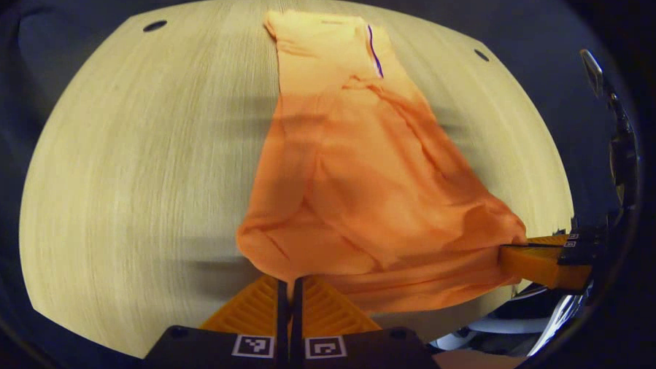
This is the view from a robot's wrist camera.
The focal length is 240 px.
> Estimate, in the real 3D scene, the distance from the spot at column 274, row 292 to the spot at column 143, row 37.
57.8 cm
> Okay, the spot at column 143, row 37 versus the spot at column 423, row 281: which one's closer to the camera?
the spot at column 423, row 281
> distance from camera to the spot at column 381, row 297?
17.5 cm
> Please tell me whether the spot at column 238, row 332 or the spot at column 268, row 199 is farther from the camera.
the spot at column 268, row 199
